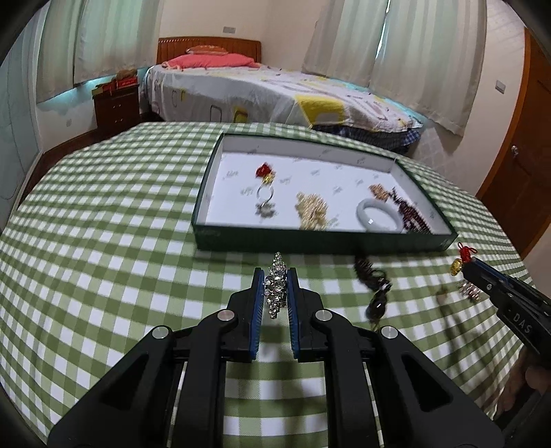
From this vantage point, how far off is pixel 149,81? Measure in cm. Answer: 136.6 centimetres
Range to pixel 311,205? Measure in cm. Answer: 23.0 centimetres
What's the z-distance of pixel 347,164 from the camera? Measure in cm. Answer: 36.3 centimetres
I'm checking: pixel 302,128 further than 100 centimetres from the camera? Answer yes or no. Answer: No
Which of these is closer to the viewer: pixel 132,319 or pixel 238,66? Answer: Pixel 132,319
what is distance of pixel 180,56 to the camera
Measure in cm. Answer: 156.3 centimetres
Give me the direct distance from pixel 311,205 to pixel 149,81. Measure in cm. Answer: 209.0 centimetres
